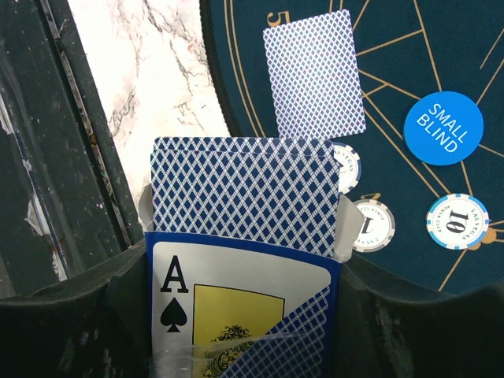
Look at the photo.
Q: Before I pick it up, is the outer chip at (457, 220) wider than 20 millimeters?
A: yes
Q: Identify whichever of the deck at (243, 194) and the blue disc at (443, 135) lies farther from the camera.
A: blue disc
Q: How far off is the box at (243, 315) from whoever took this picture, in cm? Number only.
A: 10.1
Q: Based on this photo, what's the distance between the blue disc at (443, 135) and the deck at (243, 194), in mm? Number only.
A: 179
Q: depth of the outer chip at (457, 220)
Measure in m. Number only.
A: 0.216
